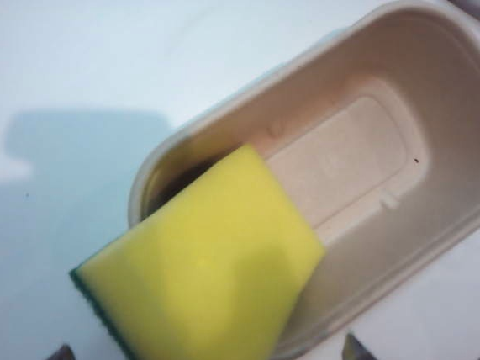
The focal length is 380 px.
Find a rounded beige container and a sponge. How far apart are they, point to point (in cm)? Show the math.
Rounded beige container: pixel (378, 128), depth ≈ 22.8 cm
Sponge: pixel (196, 290), depth ≈ 13.9 cm
Offset across the image ≈ 12.4 cm
Depth offset = 22.8 − 13.9 = 8.9 cm
Distance = √(offset across the image² + depth offset²) = √(12.4² + 8.9²) = 15.3 cm
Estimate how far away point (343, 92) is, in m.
0.22
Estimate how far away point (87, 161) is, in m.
0.20
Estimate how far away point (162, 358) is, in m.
0.12
